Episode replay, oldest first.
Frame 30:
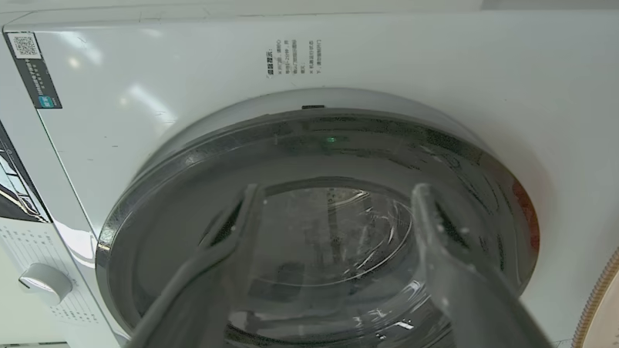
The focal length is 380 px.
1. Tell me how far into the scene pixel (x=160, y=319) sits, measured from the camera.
Around 74 mm
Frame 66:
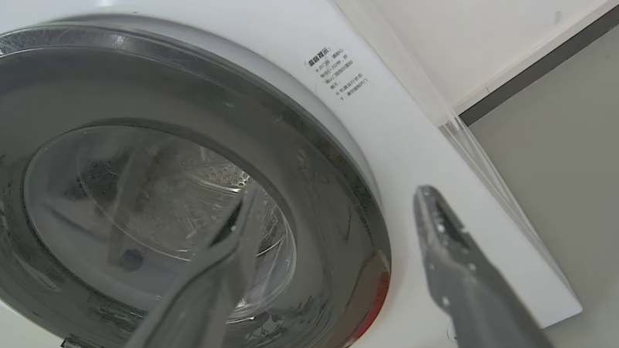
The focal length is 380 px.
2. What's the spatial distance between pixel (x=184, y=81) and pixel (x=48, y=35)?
Around 101 mm
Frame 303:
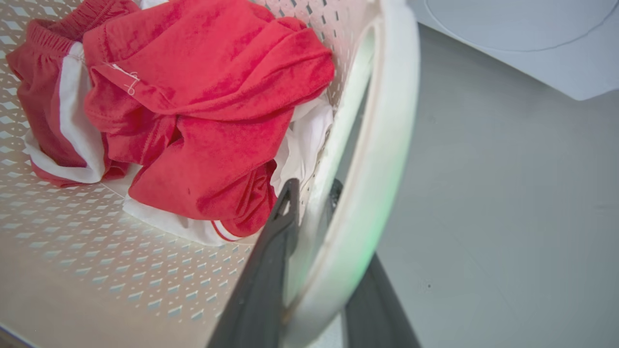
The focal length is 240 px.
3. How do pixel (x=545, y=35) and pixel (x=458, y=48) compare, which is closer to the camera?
Pixel (x=545, y=35)
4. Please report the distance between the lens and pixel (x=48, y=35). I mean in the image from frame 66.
Around 282 mm
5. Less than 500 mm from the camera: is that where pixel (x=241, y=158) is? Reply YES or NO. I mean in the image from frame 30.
YES
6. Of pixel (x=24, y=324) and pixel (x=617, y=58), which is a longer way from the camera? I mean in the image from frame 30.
Pixel (x=24, y=324)
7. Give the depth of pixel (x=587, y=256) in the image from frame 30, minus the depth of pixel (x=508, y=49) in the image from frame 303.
299 mm
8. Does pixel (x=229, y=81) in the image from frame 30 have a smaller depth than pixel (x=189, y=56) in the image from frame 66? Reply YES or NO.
NO
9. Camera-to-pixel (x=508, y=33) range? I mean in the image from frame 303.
Around 206 mm
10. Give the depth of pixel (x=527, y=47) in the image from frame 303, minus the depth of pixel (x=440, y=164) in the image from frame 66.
-171 mm
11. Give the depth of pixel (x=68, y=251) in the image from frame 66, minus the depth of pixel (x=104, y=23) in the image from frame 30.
183 mm
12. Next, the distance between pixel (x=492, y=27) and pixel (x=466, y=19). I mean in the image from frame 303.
Around 24 mm
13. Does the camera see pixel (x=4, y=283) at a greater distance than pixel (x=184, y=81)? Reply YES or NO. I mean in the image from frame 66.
YES
